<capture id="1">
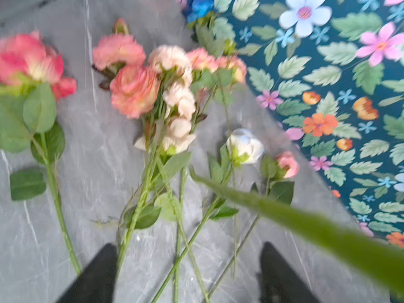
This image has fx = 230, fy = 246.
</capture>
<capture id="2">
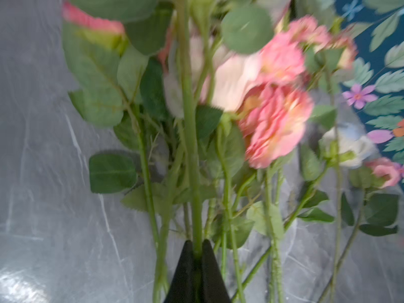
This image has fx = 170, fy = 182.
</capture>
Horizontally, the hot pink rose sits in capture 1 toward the left.
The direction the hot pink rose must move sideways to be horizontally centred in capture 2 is left.
